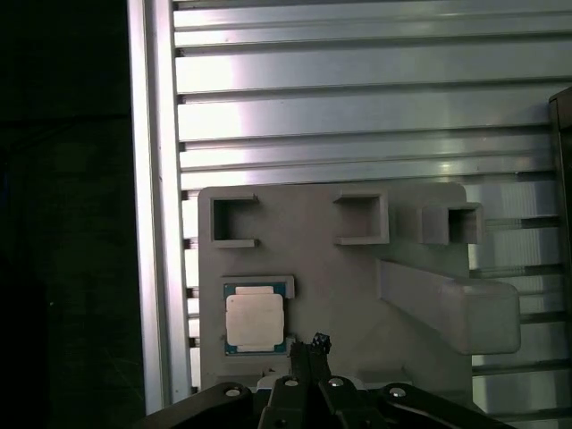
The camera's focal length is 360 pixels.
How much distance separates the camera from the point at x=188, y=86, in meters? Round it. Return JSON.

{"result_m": 0.29}

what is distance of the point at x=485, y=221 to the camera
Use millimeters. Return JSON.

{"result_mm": 295}

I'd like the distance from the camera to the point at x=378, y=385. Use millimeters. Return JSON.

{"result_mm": 259}

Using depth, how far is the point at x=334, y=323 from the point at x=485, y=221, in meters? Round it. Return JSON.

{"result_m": 0.15}

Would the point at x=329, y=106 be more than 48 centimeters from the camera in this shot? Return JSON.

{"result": false}

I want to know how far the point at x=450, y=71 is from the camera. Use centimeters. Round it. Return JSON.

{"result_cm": 30}

